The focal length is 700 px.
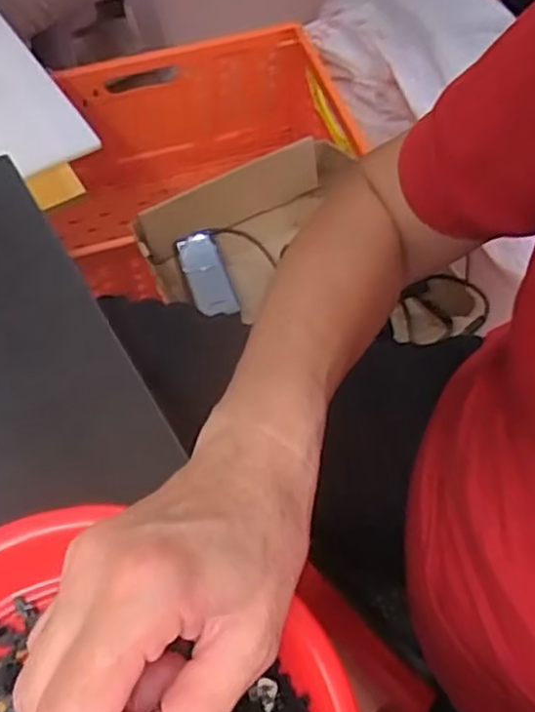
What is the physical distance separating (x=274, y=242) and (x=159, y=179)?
2.099 feet

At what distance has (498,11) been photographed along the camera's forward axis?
1366mm

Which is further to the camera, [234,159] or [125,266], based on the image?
[234,159]

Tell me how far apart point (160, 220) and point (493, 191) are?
2.068 ft

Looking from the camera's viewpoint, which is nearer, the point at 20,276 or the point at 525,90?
the point at 525,90

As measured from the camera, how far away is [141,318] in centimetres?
45.8

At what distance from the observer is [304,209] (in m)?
0.99

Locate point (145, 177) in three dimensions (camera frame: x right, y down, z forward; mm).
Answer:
(-257, -378, 1489)

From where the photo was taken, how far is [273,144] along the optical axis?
1.52 m

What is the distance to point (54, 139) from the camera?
2.717ft

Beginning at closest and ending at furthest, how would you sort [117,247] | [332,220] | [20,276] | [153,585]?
[153,585] → [332,220] → [20,276] → [117,247]

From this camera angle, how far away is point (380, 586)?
1.891 feet

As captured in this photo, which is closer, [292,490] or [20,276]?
[292,490]

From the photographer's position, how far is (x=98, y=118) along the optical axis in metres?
1.34

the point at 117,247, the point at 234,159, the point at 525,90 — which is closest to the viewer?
the point at 525,90

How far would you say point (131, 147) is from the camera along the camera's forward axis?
4.633ft

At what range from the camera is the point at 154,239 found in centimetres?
90.9

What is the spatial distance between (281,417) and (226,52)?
115.6 cm

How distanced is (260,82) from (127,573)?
51.40 inches

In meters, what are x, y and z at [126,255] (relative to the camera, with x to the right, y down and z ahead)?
(-0.210, -0.150, 1.046)

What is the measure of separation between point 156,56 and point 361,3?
1.784ft

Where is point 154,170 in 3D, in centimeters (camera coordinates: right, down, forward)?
(-23.7, -38.9, 147.9)

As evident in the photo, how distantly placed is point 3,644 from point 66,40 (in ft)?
5.69
